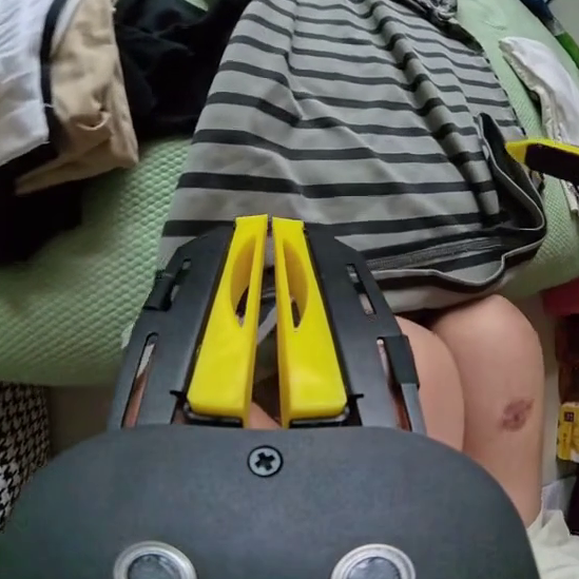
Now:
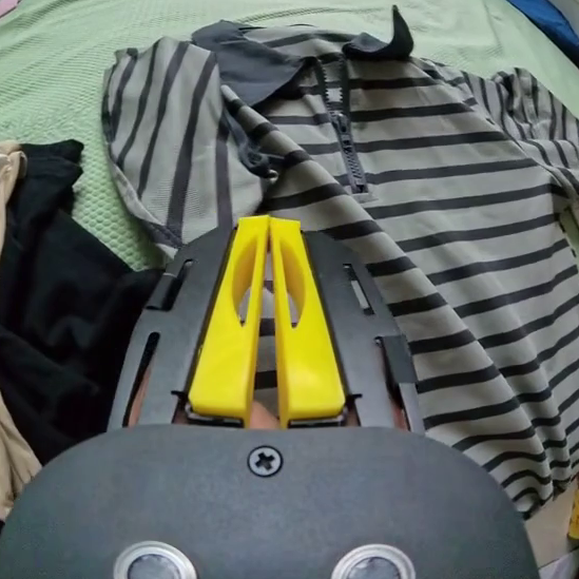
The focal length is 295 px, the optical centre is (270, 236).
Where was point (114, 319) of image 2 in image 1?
[218, 10]
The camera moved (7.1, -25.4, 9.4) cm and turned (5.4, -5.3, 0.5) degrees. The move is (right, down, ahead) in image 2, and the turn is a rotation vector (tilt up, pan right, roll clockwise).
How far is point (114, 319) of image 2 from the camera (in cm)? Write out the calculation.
In image 1: (218, 10)
Lens distortion: too large to triangulate
Depth: about 17.1 cm
